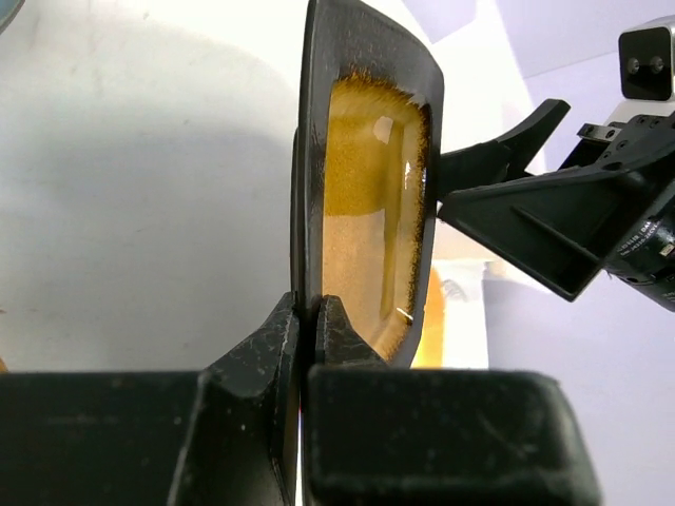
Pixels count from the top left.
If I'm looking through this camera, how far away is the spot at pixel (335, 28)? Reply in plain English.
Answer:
It's roughly 0.136 m from the lens.
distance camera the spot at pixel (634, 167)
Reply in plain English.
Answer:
The depth is 0.183 m.
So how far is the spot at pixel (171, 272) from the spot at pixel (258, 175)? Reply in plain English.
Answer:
It comes to 0.104 m.
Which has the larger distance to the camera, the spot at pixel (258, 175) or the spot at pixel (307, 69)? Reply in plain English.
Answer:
The spot at pixel (258, 175) is further away.
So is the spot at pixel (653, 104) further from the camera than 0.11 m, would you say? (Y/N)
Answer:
Y.
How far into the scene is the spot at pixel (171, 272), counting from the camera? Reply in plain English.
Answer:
It's roughly 0.238 m from the lens.
